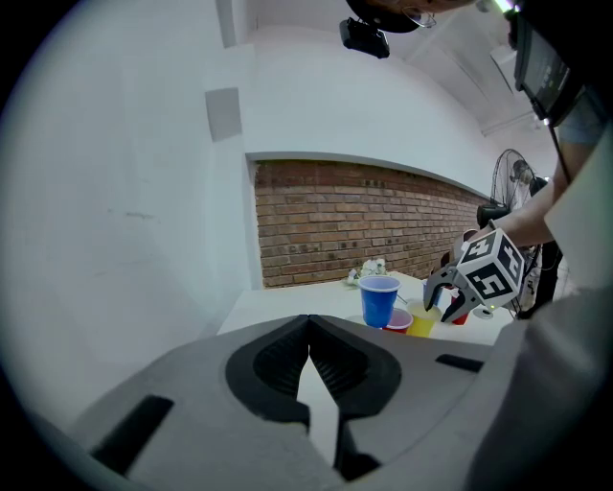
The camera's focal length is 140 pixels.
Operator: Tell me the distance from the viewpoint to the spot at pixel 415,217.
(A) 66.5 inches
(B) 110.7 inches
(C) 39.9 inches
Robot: (C) 39.9 inches
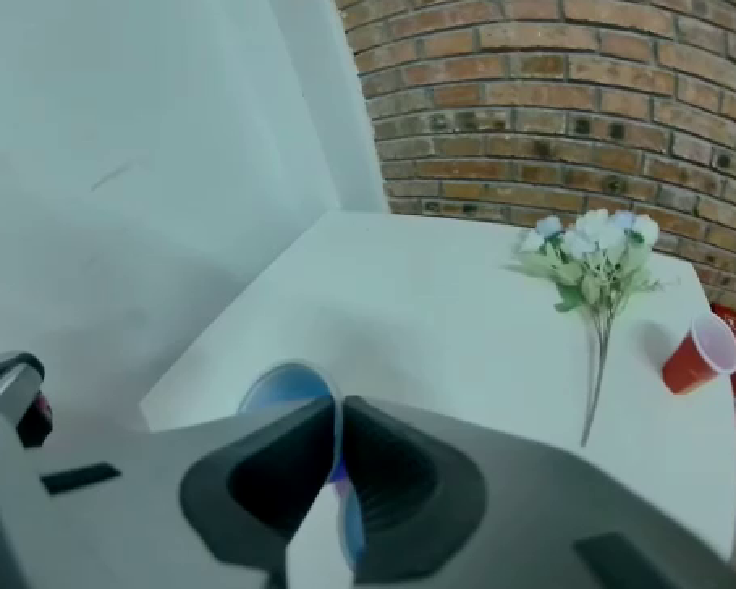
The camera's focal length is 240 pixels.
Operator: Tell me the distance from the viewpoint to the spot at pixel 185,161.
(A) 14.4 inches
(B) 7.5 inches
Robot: (A) 14.4 inches
